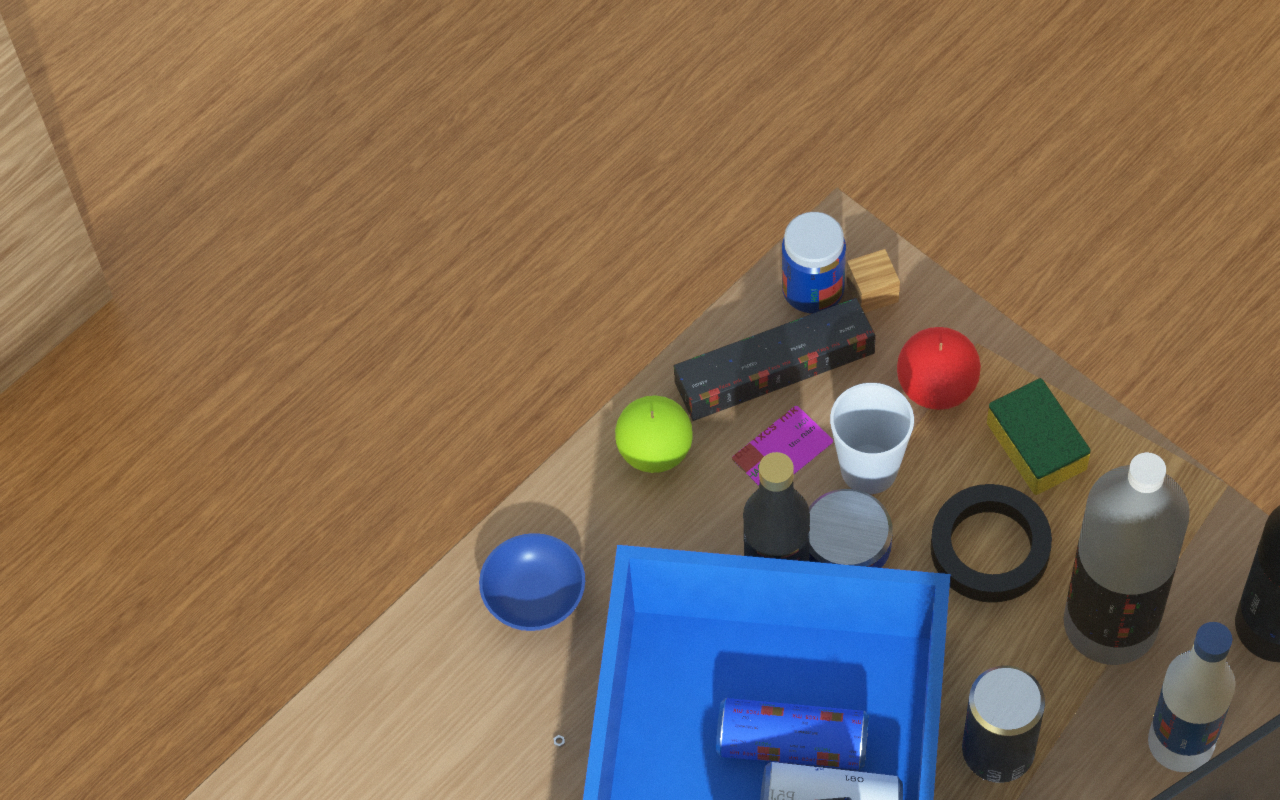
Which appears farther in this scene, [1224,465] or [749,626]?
[1224,465]

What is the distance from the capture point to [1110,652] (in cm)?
268.0

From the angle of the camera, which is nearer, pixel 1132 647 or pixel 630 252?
pixel 1132 647

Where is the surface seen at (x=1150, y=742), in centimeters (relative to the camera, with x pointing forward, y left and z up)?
(265.6, -46.2, -31.0)

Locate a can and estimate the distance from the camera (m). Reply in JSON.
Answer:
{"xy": [792, 733], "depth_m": 2.627}

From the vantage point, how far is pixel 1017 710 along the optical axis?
2.556 metres

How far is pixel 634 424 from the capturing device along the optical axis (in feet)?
9.094

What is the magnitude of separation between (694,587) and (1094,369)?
118.4 centimetres

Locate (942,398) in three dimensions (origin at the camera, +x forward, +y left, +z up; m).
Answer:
(2.791, -0.287, 0.001)

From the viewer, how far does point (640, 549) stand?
8.686ft

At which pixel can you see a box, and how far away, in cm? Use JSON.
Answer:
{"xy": [774, 359], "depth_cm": 283.0}

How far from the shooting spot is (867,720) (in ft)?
8.644

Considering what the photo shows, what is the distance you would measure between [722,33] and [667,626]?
1.445 m

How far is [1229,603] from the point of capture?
2.729 metres

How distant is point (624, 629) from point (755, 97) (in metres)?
1.434

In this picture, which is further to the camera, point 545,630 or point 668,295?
point 668,295

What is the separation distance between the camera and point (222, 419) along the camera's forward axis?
374.1cm

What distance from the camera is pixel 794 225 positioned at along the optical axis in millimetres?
2826

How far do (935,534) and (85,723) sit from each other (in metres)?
1.268
